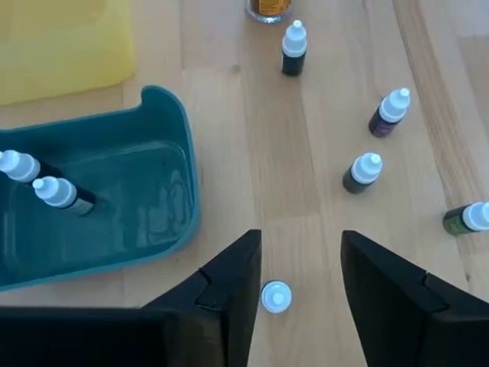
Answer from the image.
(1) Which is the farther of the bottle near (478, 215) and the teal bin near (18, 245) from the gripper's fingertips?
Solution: teal bin
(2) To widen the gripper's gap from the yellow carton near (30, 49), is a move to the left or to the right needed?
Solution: right
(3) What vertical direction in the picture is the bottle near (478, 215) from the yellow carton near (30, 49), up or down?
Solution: down
